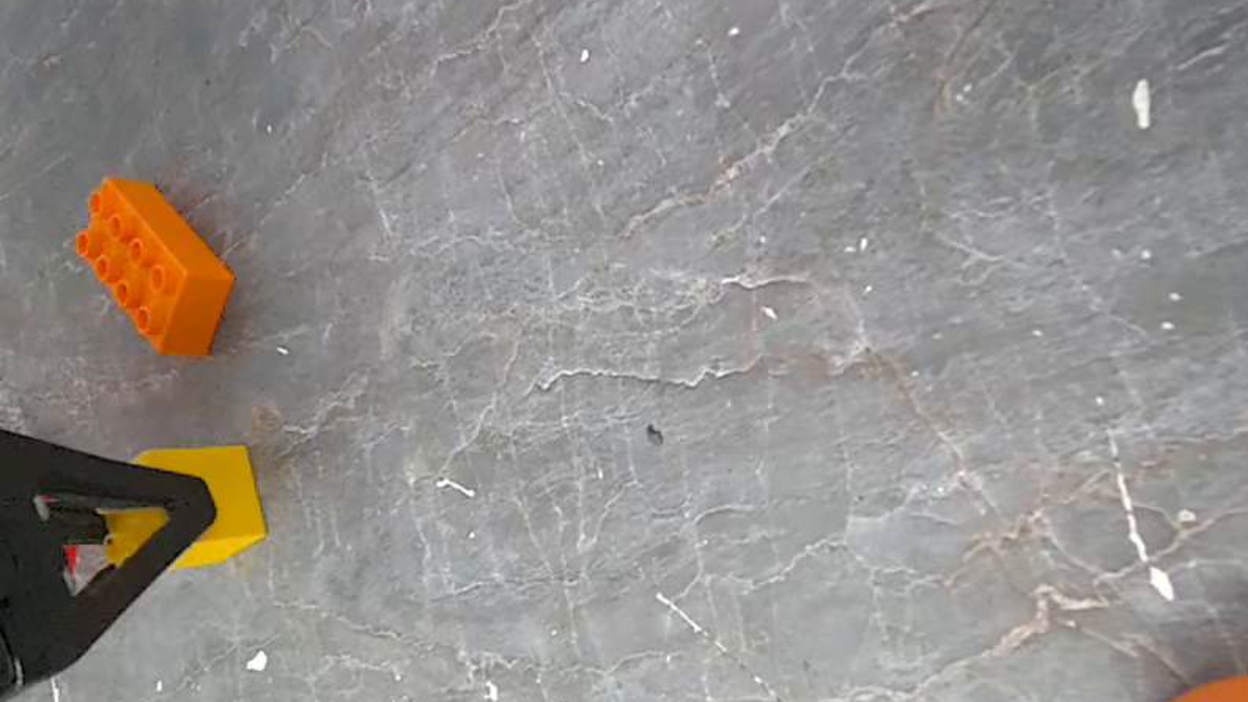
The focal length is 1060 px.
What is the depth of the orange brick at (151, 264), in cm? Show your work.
Actual span ≈ 6.9 cm
Endpoints: (91, 198), (214, 332)
Span in the image = sqrt((214 - 91)^2 + (332 - 198)^2) = 182 px
Depth = focal length * actual span / span in the image = 1060 * 6.9 / 182 = 40.2 cm
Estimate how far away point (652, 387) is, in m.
0.279
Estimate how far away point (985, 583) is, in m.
0.232
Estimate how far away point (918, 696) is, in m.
0.241
